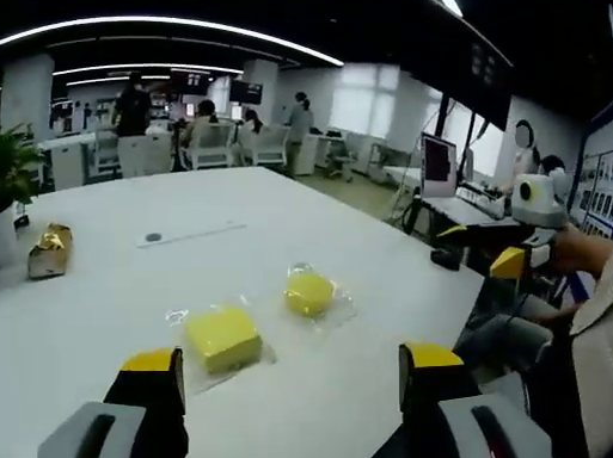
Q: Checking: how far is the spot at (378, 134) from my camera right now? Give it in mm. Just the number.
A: 4792
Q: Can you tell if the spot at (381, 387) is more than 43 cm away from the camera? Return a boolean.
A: false
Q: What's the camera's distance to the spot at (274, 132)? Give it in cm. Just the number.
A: 313.1
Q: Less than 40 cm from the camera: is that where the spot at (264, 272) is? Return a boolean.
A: false
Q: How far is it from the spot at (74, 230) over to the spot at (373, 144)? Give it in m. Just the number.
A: 5.017
